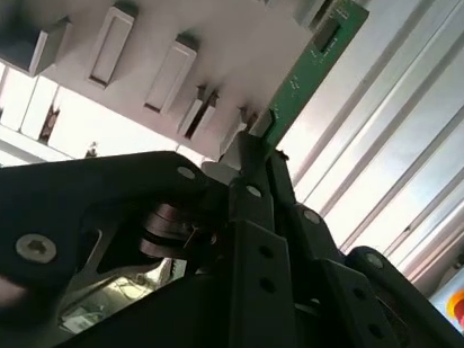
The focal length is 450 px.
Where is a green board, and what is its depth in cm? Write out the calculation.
Location: (339, 27)
Edges: (264, 139), (355, 3)
Apparent size = √((355 - 264)² + (139 - 3)²) = 164 px
Real size ≈ 5.8 cm
Distance = focal length × real size / apparent size = 450 × 5.8 / 164 = 15.9 cm
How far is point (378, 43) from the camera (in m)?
0.319
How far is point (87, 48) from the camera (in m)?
0.317
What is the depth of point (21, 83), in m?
0.340
